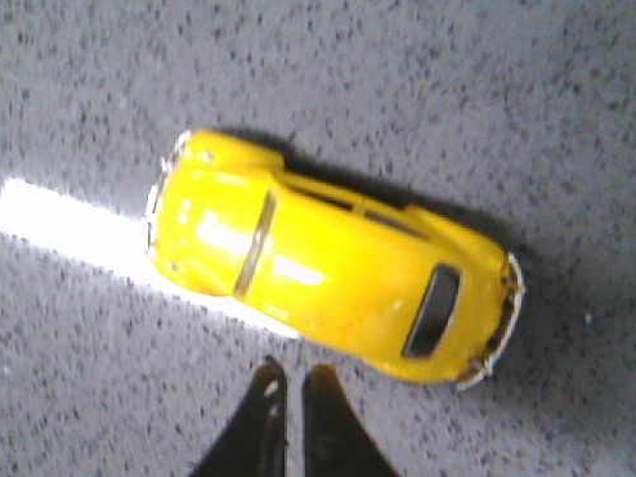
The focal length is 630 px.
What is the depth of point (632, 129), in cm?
17.5
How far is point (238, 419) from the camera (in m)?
0.092
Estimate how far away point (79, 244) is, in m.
0.208
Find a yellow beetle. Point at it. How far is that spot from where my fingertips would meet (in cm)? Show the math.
Where the fingertips would meet: at (292, 412), depth ~ 11.7 cm
Yellow beetle: at (406, 289), depth ~ 15.9 cm
Forward = object depth - fingertip depth = 15.9 - 11.7 = 4.2 cm
Right of the fingertips ~ 2.9 cm
Down from the fingertips ~ -2.0 cm
Distance = sqrt(forward**2 + right**2 + down**2) = sqrt(4.2**2 + 2.9**2 + (-2.0)**2) = 5.5 cm
